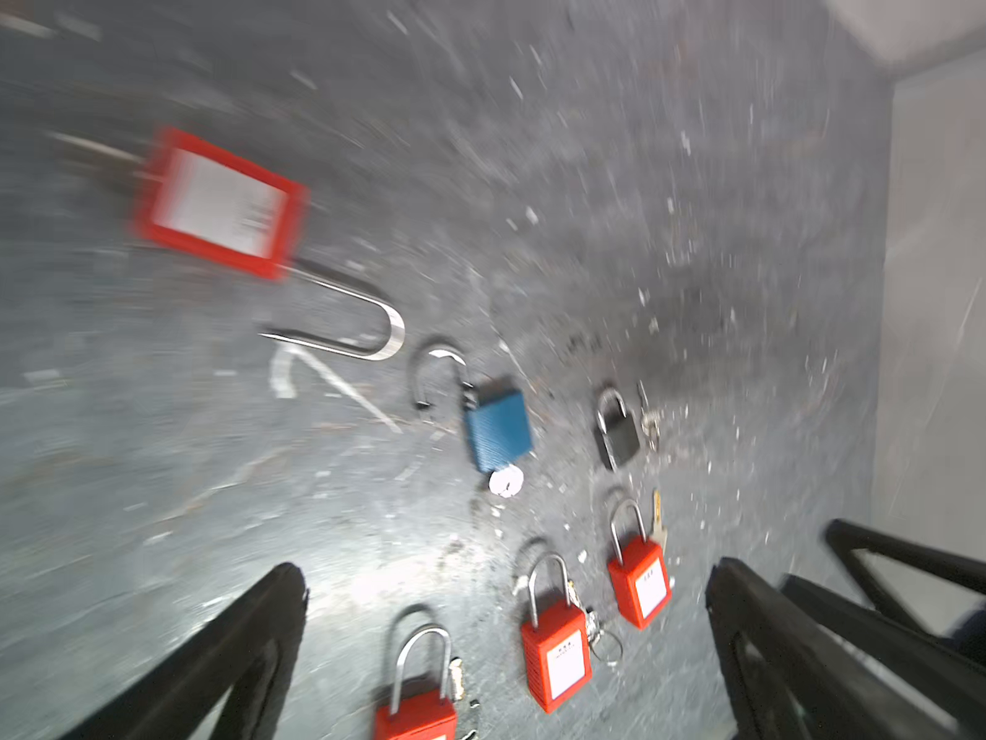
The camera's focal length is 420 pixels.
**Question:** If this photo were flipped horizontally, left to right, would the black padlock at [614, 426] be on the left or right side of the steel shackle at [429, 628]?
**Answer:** Left

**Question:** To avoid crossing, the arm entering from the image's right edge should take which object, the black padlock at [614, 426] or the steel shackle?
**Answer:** The black padlock

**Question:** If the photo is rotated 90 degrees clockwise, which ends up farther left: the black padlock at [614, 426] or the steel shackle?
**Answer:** The steel shackle

